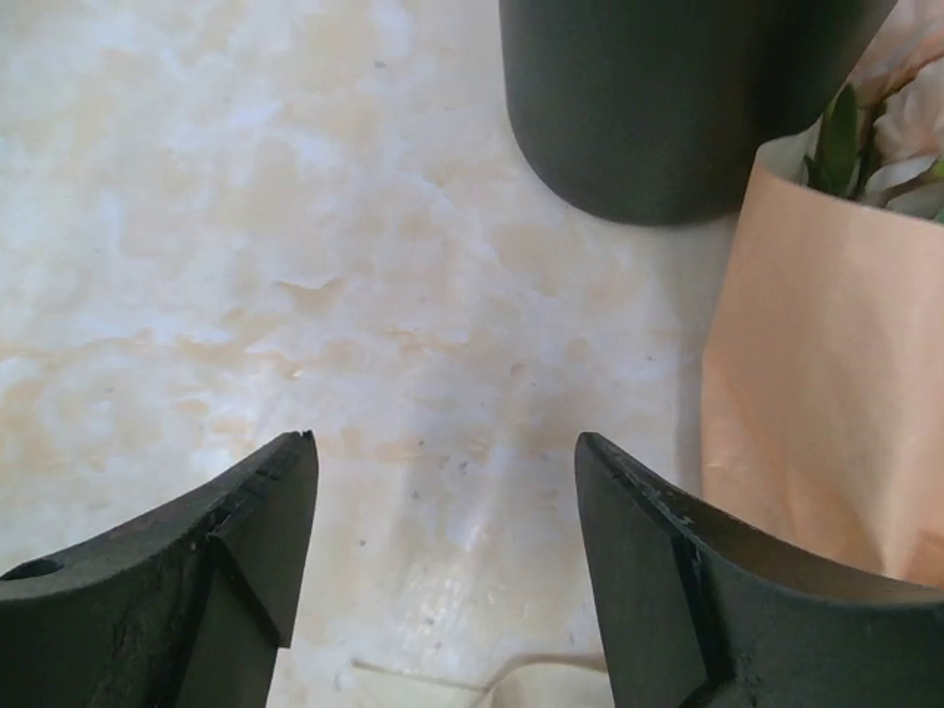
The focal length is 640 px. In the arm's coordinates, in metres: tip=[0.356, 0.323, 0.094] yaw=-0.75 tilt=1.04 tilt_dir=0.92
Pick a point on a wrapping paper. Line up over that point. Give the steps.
Wrapping paper: pixel (893, 382)
Going straight down, the gripper lands at: (481, 452)
Gap right in the picture ≈ 0.092 m
Gap up in the picture ≈ 0.011 m
Picture right, in the arm's axes = (cos(yaw), sin(yaw)) = (cos(-0.75), sin(-0.75)) = (0.732, -0.682)
Picture up, in the arm's axes = (-sin(yaw), cos(yaw)) = (0.682, 0.732)
Move = gap right × picture right + gap up × picture up = 0.092 × (0.732, -0.682) + 0.011 × (0.682, 0.732) = (0.075, -0.055) m
Goal = tip + move = (0.356, 0.323) + (0.075, -0.055) = (0.431, 0.268) m
Distance to move = √(0.075² + (-0.055)²) = 0.093 m
Lined up before moving (within 0.02 m)? 0.093 ≥ 0.02, so no
